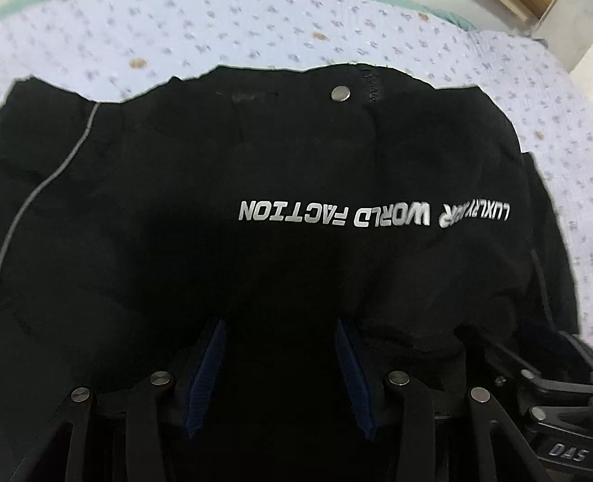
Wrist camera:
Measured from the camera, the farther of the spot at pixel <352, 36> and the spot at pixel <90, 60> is the spot at pixel <352, 36>.
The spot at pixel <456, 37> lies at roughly 35.0 cm from the camera.
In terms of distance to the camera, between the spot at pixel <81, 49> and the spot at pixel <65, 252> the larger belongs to the spot at pixel <81, 49>.
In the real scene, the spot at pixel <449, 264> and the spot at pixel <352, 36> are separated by 35.5 cm, point to point.
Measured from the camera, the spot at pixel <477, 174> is 11.6 cm away.
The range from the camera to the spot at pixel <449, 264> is 11.5 cm.
